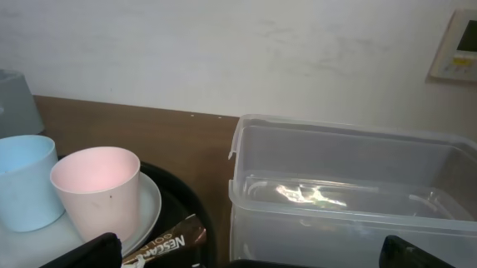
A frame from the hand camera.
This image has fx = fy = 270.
| end effector tip to the pink cup near x=95, y=175 distance | 241mm |
| end effector tip to the blue cup near x=22, y=200 distance | 278mm |
| end effector tip to the plate near x=19, y=252 distance | 298mm |
